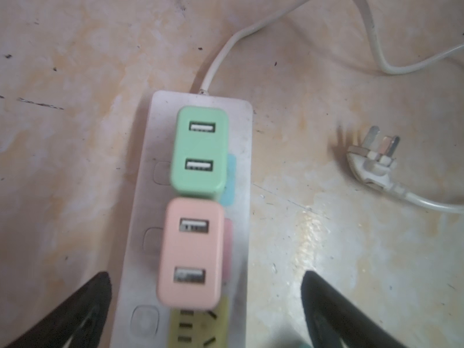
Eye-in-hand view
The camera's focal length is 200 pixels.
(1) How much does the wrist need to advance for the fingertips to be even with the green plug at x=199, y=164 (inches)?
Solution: 0.8 inches
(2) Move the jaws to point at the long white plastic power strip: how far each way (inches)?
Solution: 1.4 inches to the left, 1.5 inches down
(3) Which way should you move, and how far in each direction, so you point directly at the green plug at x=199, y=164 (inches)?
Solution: 0.1 inches to the left, 2.0 inches up
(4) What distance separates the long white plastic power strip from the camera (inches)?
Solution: 4.4 inches
